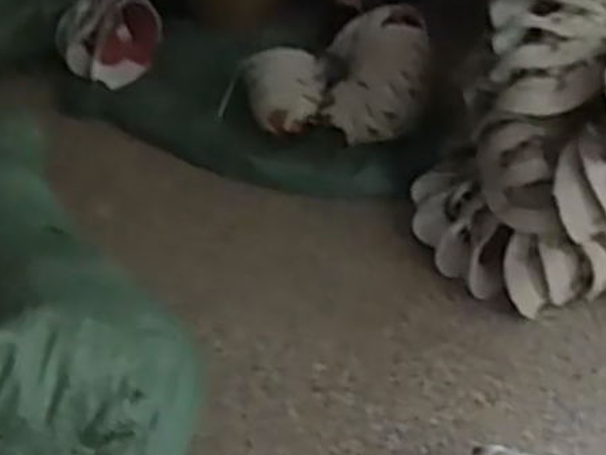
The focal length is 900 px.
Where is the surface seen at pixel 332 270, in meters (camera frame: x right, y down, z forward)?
(0.047, 0.067, 1.415)

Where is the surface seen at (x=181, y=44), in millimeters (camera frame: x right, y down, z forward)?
(-267, -405, 2043)

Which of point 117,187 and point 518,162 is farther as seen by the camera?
point 117,187

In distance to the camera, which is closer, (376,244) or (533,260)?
(533,260)

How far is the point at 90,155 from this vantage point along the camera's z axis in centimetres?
171.3

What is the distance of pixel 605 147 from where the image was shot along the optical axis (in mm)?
1269

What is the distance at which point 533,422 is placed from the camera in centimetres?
115.9

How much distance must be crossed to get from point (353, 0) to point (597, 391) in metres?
1.277

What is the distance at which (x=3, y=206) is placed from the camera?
1.051m

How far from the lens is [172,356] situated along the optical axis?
2.970ft

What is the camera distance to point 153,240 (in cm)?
145.8

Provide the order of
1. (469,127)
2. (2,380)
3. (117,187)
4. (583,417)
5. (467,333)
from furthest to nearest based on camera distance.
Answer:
1. (117,187)
2. (469,127)
3. (467,333)
4. (583,417)
5. (2,380)

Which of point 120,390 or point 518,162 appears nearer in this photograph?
point 120,390

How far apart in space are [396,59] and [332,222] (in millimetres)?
400

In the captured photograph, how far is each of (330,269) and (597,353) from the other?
0.422m

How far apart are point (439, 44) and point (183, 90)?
33.13 inches

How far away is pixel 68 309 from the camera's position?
2.789 ft

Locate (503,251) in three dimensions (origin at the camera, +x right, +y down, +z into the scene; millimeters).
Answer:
(295, 35, 1316)

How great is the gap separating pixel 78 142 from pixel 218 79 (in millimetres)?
337

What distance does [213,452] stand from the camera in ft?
3.646

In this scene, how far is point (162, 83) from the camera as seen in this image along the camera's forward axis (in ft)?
6.220

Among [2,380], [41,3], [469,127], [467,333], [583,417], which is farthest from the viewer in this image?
[41,3]

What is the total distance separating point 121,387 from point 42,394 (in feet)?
0.237
